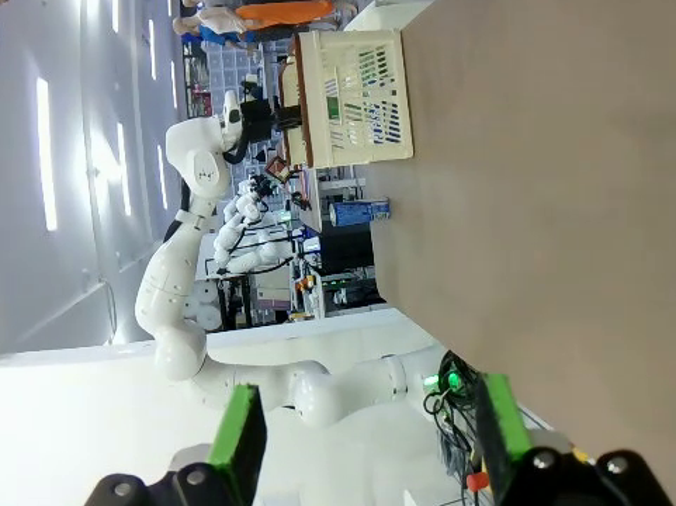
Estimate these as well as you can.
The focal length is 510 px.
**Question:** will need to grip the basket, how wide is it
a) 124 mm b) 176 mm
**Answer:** b) 176 mm

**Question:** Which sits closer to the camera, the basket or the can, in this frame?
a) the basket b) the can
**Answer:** a) the basket

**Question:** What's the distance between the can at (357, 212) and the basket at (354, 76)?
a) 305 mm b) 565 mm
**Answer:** a) 305 mm

